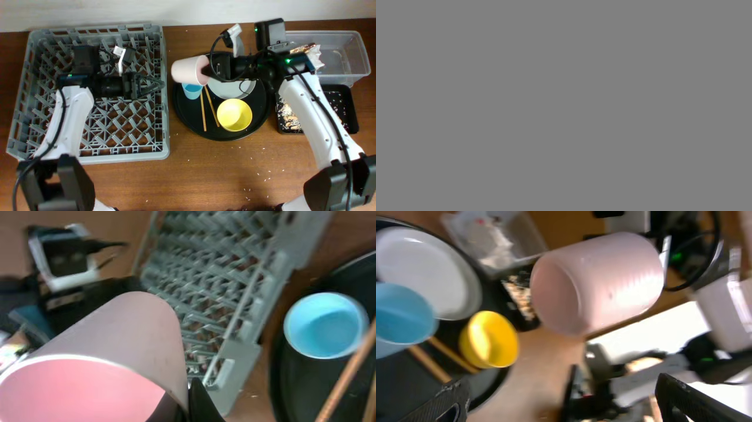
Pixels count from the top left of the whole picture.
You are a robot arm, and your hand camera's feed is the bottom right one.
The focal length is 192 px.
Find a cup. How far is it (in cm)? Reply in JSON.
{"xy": [602, 280], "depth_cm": 12.1}
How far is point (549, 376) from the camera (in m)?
0.578
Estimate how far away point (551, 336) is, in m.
0.697
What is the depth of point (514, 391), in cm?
43.3
